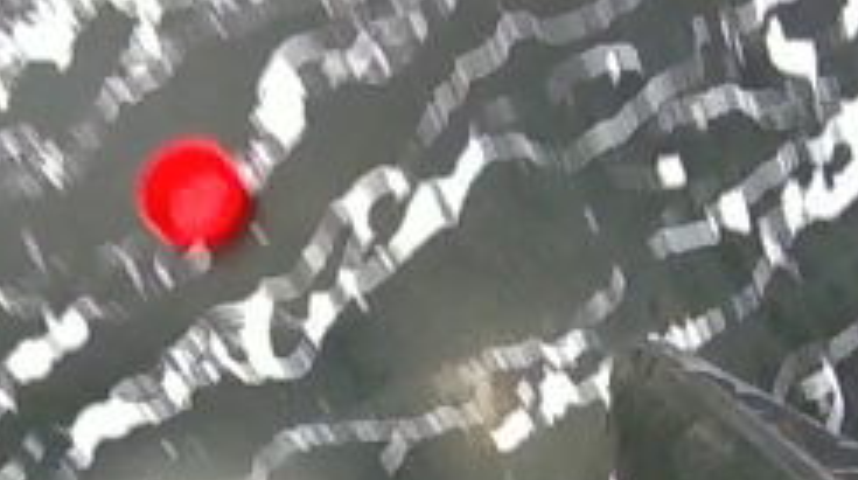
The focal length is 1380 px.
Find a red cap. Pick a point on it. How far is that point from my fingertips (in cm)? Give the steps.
Where the fingertips would meet: pixel (214, 383), depth ≈ 14.9 cm
Red cap: pixel (197, 204), depth ≈ 42.7 cm
Forward = object depth - fingertip depth = 42.7 - 14.9 = 27.8 cm
Right of the fingertips ≈ -0.8 cm
Down from the fingertips ≈ -1.9 cm
Straight-line distance = √(forward² + right² + down²) = √(27.8² + (-0.8)² + (-1.9)²) = 27.9 cm
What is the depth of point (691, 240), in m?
0.38
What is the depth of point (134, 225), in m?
0.44
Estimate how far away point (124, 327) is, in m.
0.43
